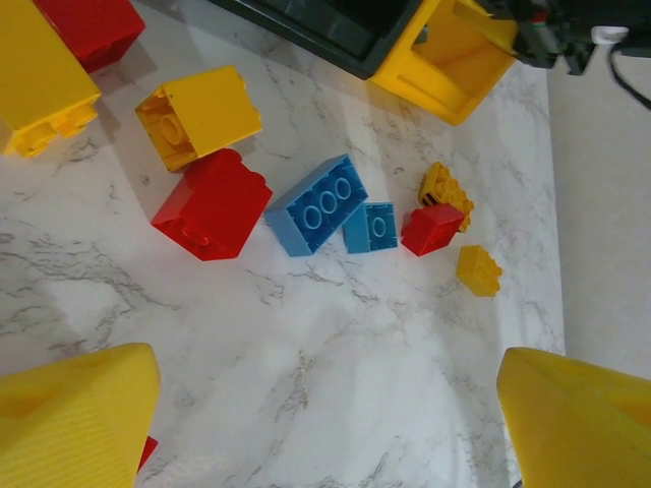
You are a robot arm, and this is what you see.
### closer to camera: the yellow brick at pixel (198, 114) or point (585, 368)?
point (585, 368)

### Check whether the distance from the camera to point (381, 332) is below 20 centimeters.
no

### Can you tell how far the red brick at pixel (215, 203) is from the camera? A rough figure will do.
17 centimeters

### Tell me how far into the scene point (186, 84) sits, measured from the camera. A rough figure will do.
16 centimeters

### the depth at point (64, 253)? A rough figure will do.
16 centimeters

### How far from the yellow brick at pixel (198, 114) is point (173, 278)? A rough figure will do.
8 centimeters

